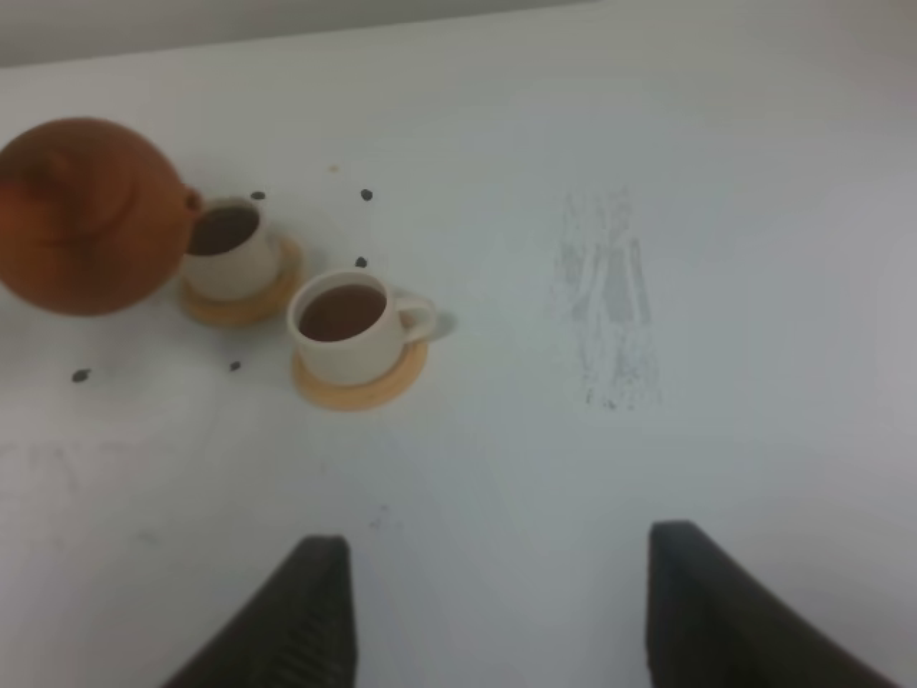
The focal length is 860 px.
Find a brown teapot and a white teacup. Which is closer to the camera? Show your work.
Brown teapot: at (101, 214), depth ≈ 35.0 cm
White teacup: at (351, 361), depth ≈ 43.1 cm
Compare the depths: 35.0 < 43.1
Closer: brown teapot
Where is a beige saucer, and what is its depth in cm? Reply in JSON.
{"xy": [221, 314], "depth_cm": 49.8}
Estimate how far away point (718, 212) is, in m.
0.51
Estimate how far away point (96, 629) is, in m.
0.38
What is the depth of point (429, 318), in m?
0.46
